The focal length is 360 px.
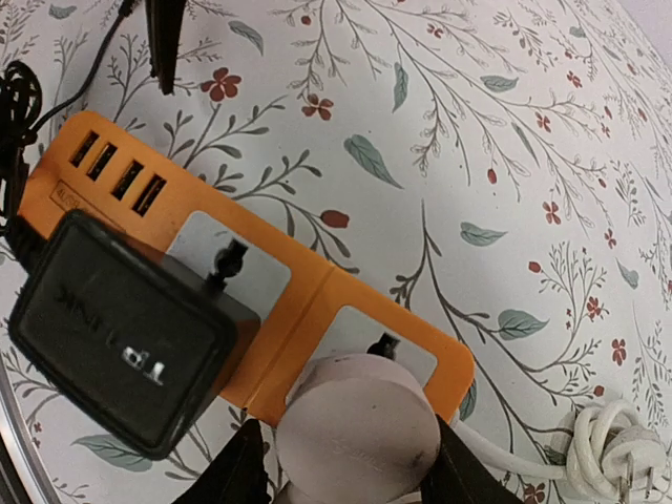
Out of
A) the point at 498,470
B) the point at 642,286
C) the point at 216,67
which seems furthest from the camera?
the point at 642,286

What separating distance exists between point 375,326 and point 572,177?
0.550ft

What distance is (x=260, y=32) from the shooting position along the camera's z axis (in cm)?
16.0

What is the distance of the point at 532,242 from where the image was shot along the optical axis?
161 millimetres

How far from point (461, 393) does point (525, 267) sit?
85 mm

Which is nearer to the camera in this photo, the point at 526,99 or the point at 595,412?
the point at 595,412

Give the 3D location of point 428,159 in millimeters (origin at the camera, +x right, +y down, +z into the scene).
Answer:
(42, -42, 159)

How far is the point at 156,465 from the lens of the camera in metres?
0.10

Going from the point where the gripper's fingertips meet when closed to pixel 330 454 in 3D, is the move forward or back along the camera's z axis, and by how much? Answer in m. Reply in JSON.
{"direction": "back", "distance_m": 0.025}

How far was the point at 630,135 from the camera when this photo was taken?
216 millimetres

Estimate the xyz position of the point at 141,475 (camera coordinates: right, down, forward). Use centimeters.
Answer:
(-7.3, 8.3, 10.1)

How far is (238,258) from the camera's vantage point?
9.6 centimetres

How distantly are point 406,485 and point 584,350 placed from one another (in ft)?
0.47

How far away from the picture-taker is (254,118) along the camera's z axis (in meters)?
0.15

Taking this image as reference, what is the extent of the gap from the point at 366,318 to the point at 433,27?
0.617 feet

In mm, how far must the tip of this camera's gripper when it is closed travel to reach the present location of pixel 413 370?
28

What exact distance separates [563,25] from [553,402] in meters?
0.31

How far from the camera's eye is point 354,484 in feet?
0.23

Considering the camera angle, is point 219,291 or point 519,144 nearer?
point 219,291

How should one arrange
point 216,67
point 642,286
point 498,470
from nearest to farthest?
point 498,470 → point 216,67 → point 642,286

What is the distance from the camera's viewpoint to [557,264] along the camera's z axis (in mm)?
161

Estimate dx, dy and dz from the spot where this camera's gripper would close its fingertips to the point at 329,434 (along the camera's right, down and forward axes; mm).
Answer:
(-3, -14, -25)

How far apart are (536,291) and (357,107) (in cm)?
12.2

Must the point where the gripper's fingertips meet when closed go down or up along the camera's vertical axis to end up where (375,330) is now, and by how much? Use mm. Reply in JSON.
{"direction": "up", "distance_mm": 30}

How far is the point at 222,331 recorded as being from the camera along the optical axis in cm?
6.1

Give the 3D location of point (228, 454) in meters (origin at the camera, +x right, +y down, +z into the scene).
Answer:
(-0.026, 0.048, 0.072)

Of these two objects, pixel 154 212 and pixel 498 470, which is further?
pixel 498 470
